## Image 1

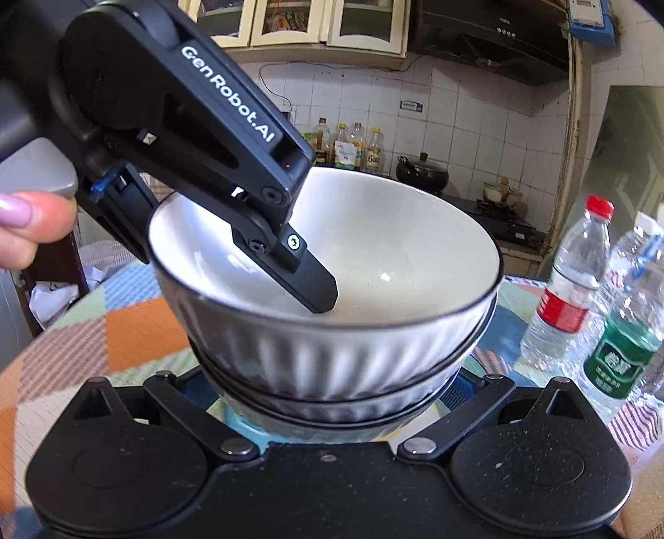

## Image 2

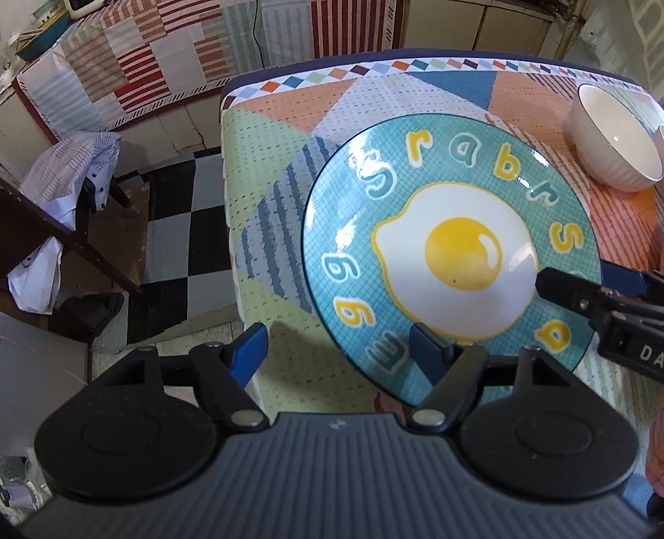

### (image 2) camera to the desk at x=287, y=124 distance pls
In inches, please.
9.5

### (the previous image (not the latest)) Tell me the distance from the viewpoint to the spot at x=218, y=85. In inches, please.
2.4

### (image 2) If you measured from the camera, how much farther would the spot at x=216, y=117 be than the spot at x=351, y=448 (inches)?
38.6

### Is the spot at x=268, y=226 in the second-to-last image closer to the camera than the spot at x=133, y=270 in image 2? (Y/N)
Y

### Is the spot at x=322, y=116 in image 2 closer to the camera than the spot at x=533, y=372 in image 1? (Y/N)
Y

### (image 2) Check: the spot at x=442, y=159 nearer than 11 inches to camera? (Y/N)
Y

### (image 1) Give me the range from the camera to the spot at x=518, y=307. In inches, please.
16.8

